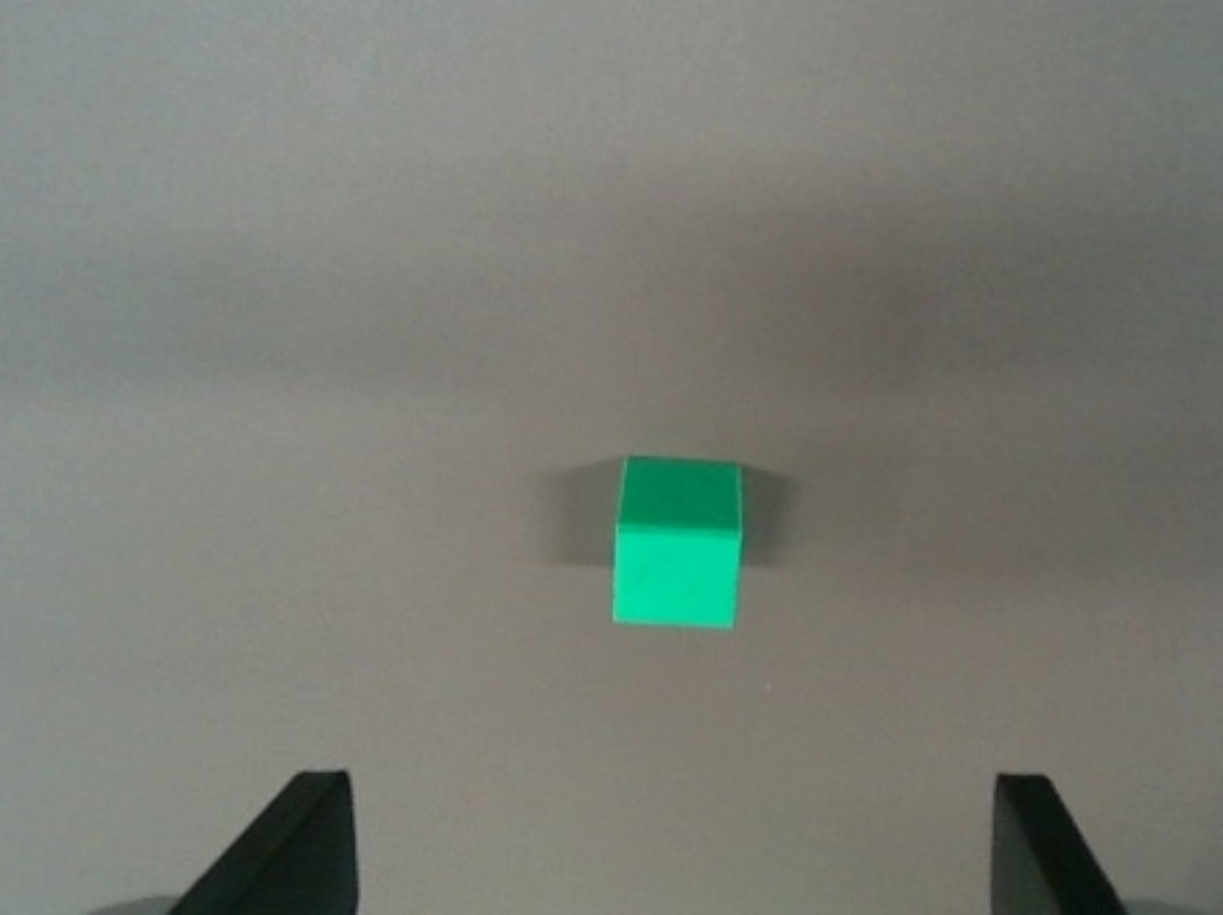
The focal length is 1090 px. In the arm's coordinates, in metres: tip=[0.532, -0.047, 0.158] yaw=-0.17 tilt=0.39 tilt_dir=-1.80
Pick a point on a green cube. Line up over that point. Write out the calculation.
Green cube: pixel (675, 549)
Where the gripper would land: (717, 400)
Error right in the picture ≈ -0.011 m
Error up in the picture ≈ -0.027 m
Picture right, in the arm's axes = (cos(yaw), sin(yaw)) = (cos(-0.17), sin(-0.17)) = (0.986, -0.169)
Picture up, in the arm's axes = (-sin(yaw), cos(yaw)) = (0.169, 0.986)
Move = error right × picture right + error up × picture up = -0.011 × (0.986, -0.169) + (-0.027) × (0.169, 0.986) = (-0.015, -0.025) m
Target = tip + move = (0.532, -0.047) + (-0.015, -0.025) = (0.517, -0.072) m
Distance to move = √((-0.015)² + (-0.025)²) = 0.029 m
Lined up before moving (within 0.02 m)? 0.029 ≥ 0.02, so no
